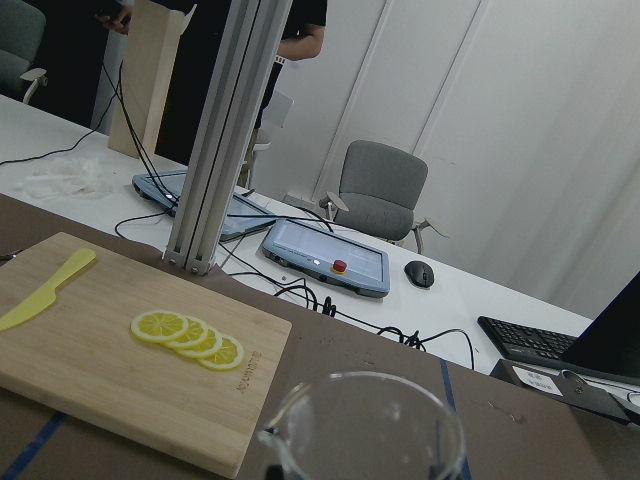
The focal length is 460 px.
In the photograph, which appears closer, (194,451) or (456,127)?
(194,451)

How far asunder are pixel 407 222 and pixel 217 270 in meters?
1.642

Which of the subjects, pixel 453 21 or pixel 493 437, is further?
pixel 453 21

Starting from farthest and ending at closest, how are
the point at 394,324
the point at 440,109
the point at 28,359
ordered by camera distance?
the point at 440,109, the point at 394,324, the point at 28,359

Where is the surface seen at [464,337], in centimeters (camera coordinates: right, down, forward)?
(31.1, 21.5, 100.3)

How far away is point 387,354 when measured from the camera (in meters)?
0.653

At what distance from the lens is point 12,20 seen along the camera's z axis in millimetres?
2147

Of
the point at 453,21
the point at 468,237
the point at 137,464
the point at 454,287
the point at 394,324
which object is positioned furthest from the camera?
the point at 468,237

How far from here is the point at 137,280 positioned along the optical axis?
1.877 ft

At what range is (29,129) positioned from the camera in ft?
3.895

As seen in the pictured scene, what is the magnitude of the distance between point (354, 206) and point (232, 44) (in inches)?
62.33

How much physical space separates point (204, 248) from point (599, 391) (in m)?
0.761

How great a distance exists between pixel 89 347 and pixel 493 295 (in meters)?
1.096

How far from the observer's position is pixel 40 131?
1200 millimetres

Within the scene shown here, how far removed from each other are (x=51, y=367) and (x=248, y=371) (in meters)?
0.186

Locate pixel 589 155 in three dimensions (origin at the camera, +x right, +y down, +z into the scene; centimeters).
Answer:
(138.5, -42.9, 238.5)

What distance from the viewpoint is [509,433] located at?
59.1 cm

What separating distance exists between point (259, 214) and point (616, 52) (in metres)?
2.093

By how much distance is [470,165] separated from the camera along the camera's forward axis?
2484 millimetres

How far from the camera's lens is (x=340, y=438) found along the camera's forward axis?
482 millimetres

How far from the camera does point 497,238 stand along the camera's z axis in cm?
261.2

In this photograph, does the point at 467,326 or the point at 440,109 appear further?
the point at 440,109

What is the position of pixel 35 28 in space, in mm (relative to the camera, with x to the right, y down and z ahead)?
(-1352, -994, 2175)
